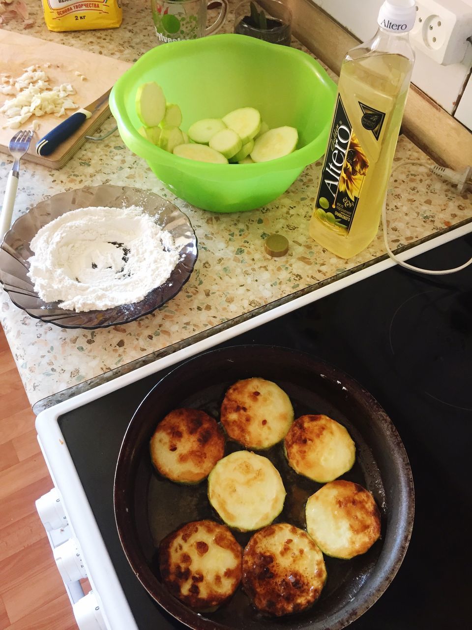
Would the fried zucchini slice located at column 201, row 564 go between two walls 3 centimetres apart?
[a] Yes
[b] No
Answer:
b
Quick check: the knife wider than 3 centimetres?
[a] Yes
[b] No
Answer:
b
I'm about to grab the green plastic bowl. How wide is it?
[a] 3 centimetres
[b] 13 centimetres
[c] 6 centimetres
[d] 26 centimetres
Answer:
d
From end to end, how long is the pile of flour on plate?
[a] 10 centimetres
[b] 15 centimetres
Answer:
b
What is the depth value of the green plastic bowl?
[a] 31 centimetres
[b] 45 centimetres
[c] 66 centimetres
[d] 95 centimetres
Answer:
d
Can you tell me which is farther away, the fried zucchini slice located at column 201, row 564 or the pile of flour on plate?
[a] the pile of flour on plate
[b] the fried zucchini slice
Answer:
a
